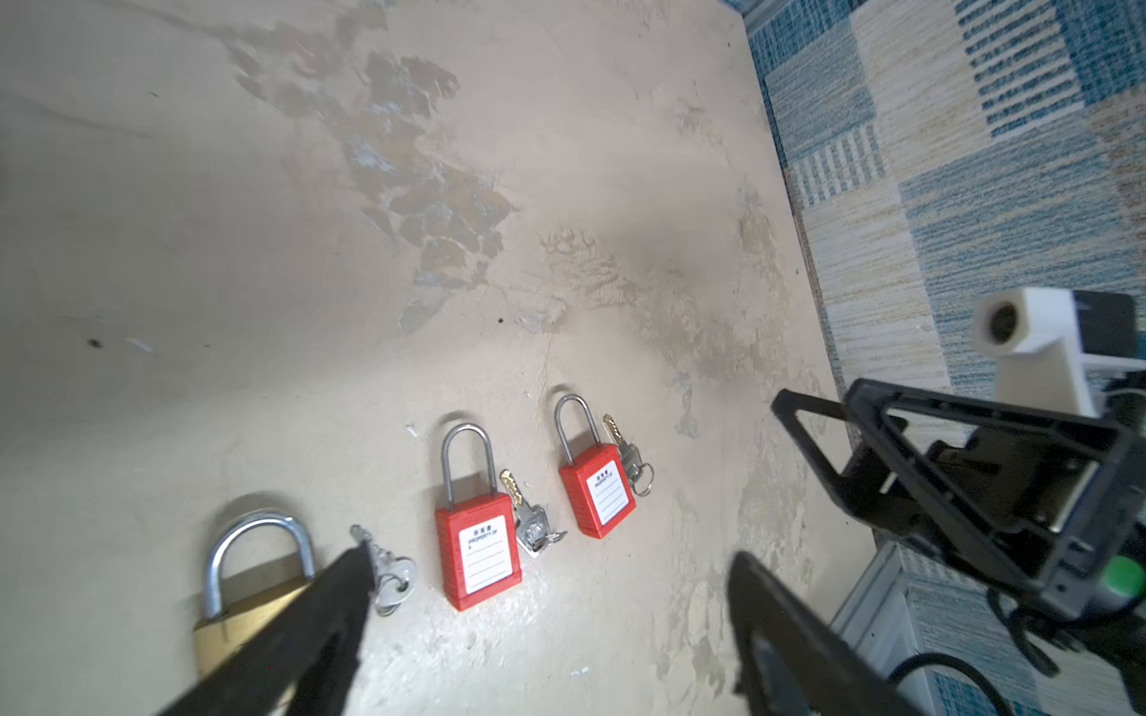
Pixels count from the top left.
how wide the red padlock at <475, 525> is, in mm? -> 41
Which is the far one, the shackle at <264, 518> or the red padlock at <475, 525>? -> red padlock
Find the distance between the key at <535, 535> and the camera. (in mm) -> 253
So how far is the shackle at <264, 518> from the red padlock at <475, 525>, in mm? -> 95
